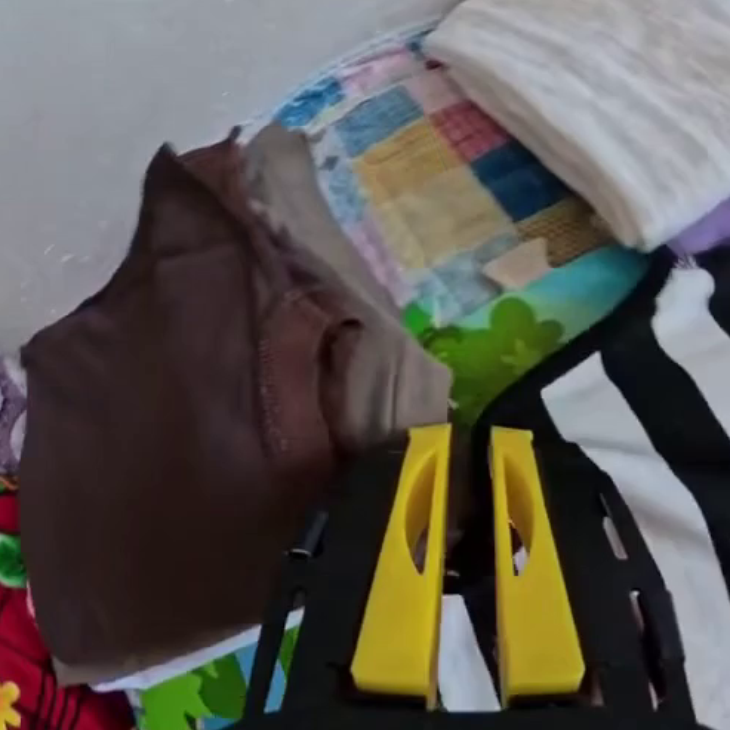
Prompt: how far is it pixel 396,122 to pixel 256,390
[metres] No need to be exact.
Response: roughly 0.36 m

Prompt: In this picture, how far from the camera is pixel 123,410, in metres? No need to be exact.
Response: roughly 0.37 m

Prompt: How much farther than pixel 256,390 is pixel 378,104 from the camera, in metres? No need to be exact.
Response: roughly 0.21 m

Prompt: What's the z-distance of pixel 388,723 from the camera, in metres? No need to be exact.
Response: roughly 0.04 m

